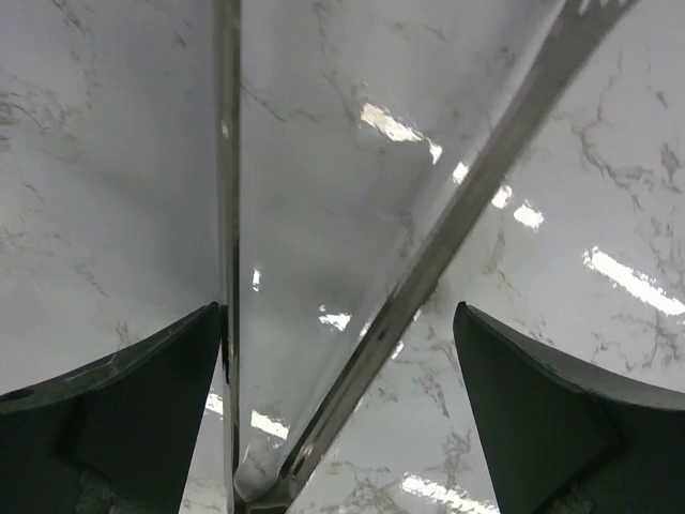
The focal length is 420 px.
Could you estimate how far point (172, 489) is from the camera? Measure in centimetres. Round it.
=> 11 cm.
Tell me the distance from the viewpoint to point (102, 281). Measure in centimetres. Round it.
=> Close to 15 cm.
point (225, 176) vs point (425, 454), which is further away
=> Point (425, 454), I'd say.
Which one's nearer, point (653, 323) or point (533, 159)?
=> Point (533, 159) is nearer the lens.
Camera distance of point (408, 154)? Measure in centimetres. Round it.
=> 14 cm, roughly.
